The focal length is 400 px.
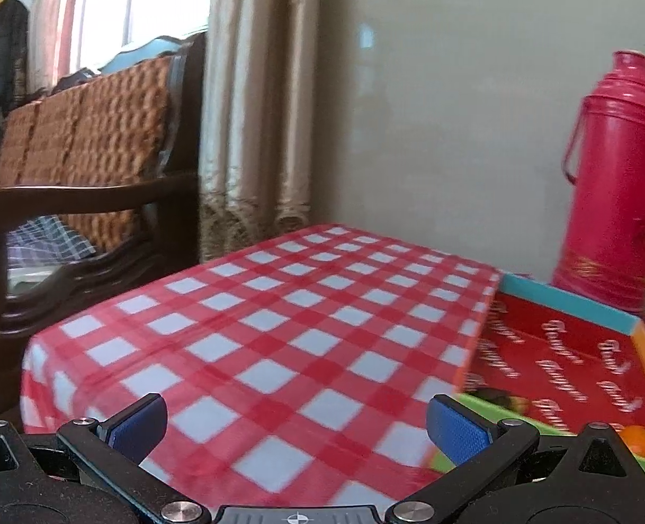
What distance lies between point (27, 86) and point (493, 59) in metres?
1.965

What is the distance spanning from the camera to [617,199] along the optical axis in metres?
0.368

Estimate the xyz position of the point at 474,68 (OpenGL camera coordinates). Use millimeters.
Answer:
(249, 318, -556)

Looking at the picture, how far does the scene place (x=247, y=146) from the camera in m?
0.649

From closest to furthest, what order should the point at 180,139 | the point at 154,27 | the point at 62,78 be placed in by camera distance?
the point at 180,139 < the point at 154,27 < the point at 62,78

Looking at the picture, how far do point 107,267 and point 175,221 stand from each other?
16.5 centimetres

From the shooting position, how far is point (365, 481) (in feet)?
0.624

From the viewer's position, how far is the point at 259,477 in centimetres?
18.6

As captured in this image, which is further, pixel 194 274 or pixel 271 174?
pixel 271 174

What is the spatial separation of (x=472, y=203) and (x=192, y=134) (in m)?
0.550

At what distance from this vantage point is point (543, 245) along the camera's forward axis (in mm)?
557

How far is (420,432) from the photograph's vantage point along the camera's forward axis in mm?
231

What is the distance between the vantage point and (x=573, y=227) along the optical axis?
1.436 feet

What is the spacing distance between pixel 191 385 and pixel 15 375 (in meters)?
0.489

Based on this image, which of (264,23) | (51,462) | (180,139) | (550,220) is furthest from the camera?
(180,139)

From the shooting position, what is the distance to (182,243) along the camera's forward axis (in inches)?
30.37

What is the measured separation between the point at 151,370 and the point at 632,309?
0.534 meters

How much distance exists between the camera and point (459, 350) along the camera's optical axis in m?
0.332

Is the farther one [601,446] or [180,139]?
[180,139]

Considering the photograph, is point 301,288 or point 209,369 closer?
point 209,369

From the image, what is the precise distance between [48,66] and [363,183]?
161.0cm

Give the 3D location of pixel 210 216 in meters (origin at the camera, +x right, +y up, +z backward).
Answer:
(-0.205, 0.086, -0.709)

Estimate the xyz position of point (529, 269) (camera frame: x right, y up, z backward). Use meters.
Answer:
(0.333, -0.004, -0.576)
